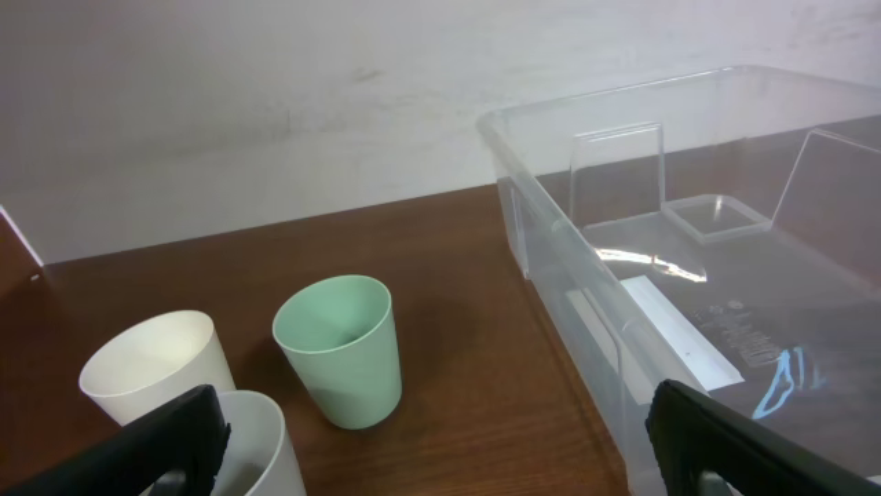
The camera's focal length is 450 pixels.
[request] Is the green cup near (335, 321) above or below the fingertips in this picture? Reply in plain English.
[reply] The green cup near (335, 321) appears above the fingertips in the picture.
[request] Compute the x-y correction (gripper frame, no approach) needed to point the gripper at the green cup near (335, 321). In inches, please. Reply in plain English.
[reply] Aligning the claw with the green cup near (335, 321) in the gripper's frame takes 3.1in to the left and 4.8in down.
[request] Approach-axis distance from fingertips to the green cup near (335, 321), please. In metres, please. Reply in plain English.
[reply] Depth-wise, along the approach, the green cup near (335, 321) lies in front of the fingers by 0.202m.
